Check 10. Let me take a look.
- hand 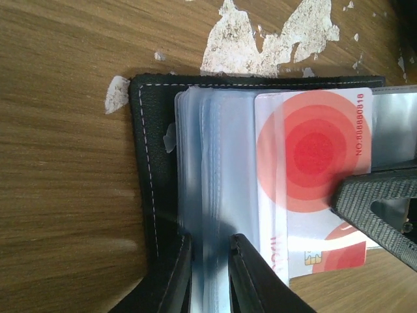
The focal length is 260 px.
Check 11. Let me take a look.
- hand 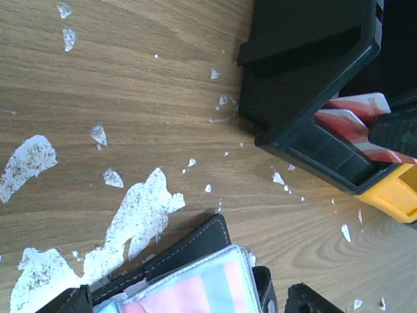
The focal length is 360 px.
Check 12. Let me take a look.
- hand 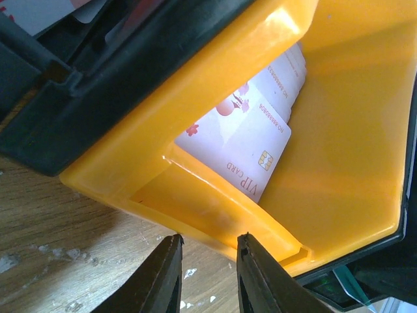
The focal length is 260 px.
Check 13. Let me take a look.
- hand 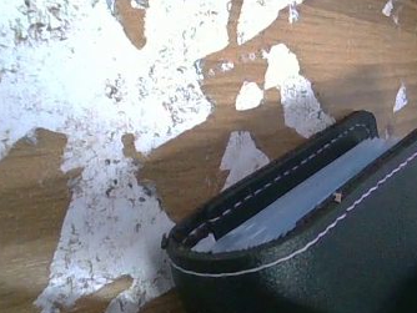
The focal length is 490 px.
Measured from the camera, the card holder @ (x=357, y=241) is 3.6 in away.
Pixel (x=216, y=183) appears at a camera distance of 3.9 in.
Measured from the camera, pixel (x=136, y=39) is 3.4 in away.
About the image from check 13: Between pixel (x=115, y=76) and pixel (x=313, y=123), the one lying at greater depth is pixel (x=313, y=123).
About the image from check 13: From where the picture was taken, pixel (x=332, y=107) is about 4.7 in away.
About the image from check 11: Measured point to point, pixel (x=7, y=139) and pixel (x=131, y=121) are 2.1 in apart.
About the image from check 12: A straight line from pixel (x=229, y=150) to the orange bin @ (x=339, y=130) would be 2.9 in long.
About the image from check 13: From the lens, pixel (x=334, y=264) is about 3.4 in away.
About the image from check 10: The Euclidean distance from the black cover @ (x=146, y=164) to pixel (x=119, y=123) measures 0.6 in.
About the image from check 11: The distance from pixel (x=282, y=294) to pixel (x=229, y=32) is 6.7 in.
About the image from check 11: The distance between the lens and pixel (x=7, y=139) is 4.7 in.
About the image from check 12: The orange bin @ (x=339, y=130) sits 5.9 in from the camera.
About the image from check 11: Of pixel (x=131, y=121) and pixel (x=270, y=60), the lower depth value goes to pixel (x=131, y=121).
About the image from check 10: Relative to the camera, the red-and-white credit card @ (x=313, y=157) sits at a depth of 4.2 in.
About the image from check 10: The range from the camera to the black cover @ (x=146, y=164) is 3.3 in.
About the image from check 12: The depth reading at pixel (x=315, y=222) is 5.0 in.
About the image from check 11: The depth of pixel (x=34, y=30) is 5.1 in.
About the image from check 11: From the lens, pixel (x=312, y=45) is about 7.0 in away.
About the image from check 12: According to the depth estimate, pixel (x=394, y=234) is 4.4 in from the camera.
